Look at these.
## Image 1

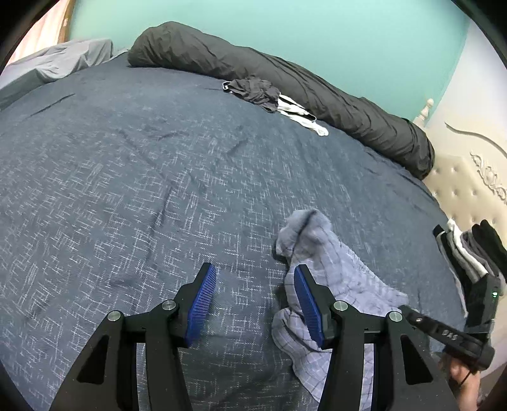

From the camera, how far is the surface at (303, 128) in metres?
Approximately 0.577 m
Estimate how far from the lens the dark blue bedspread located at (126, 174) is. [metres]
Approximately 0.194 m
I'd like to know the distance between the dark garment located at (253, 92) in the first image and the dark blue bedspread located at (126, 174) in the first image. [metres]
Approximately 0.536 m
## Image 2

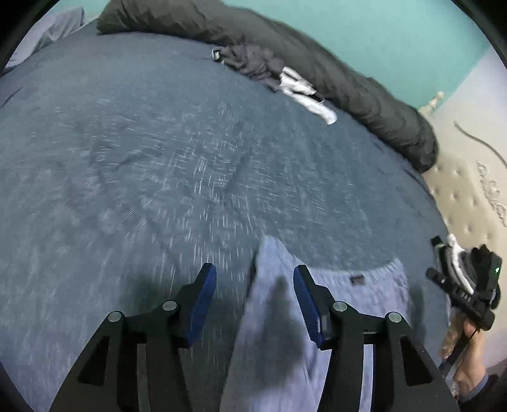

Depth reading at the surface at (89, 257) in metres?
Approximately 0.104 m
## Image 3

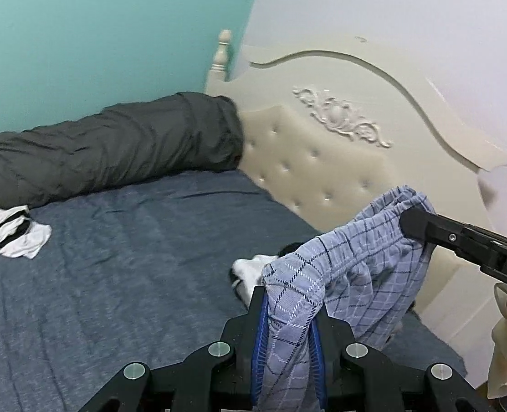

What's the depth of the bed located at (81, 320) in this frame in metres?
Approximately 0.478 m
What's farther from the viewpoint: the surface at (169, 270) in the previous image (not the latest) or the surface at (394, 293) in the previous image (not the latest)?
The surface at (394, 293) in the previous image (not the latest)
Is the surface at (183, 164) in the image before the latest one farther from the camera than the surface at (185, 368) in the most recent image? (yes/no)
Yes
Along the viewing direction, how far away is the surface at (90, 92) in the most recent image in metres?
Approximately 0.888 m
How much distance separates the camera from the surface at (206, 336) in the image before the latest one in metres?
Approximately 0.122 m
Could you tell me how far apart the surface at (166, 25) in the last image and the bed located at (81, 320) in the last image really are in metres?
Approximately 1.046 m
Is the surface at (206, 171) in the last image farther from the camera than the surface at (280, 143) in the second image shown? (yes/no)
Yes
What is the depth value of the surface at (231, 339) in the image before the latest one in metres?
Approximately 0.129 m
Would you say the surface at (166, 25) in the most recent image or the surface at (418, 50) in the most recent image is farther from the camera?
The surface at (166, 25) in the most recent image
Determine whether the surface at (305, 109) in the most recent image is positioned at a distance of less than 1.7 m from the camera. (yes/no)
Yes
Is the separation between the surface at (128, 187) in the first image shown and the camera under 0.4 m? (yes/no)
Yes
